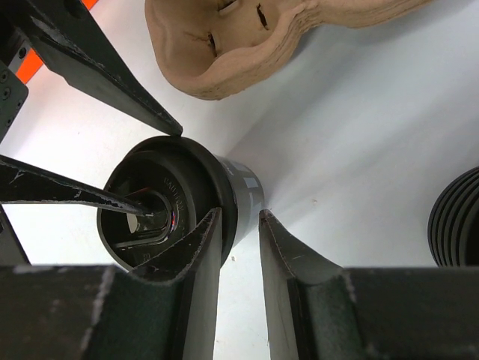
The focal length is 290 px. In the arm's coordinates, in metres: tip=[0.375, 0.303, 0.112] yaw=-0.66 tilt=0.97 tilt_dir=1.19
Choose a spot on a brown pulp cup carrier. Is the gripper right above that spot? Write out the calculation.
Brown pulp cup carrier: pixel (217, 48)
Where the gripper would land: (286, 205)
Error right in the picture ~ -0.047 m
Error up in the picture ~ 0.126 m
Picture right, in the arm's axes = (cos(yaw), sin(yaw)) = (cos(-0.66), sin(-0.66)) = (0.790, -0.613)
Picture up, in the arm's axes = (-sin(yaw), cos(yaw)) = (0.613, 0.790)
Move = error right * picture right + error up * picture up = -0.047 * (0.790, -0.613) + 0.126 * (0.613, 0.790) = (0.040, 0.128) m
New position = tip + move = (0.375, 0.303) + (0.040, 0.128) = (0.415, 0.431) m
Length of the move = sqrt(0.040**2 + 0.128**2) = 0.134 m
Lined up (within 0.02 m)? 0.134 >= 0.02, so no
